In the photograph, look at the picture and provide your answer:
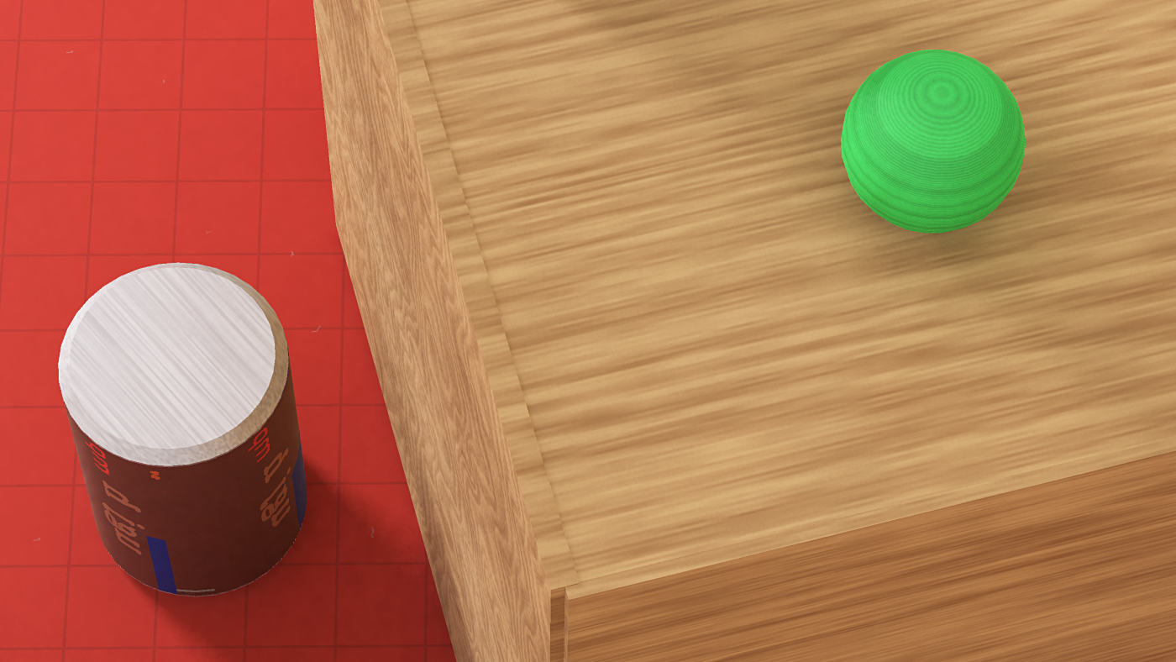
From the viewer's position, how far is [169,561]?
1168 mm

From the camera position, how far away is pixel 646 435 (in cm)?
87.1

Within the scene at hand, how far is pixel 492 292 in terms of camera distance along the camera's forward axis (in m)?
0.889

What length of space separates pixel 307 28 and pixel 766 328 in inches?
18.22

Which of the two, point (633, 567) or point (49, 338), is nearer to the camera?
point (633, 567)

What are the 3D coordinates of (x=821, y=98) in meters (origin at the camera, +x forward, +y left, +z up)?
(0.918, -0.062, 0.061)

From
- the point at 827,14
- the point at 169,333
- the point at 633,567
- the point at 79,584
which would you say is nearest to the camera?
the point at 633,567

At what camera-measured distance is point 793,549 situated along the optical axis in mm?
860

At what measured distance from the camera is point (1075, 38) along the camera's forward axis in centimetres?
92.8

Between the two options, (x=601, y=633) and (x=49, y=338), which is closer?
(x=601, y=633)

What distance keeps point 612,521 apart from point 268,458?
0.966ft

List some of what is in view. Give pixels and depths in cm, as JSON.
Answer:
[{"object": "ball", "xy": [933, 141], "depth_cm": 86.2}]

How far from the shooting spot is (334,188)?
123.1 cm

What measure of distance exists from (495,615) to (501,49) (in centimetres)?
17.8

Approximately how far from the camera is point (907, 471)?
86.7 cm

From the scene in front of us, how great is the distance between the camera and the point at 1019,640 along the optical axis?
957 millimetres

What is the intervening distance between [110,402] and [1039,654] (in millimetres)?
318

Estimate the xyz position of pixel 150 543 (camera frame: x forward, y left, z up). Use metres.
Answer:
(1.159, 0.146, -0.071)
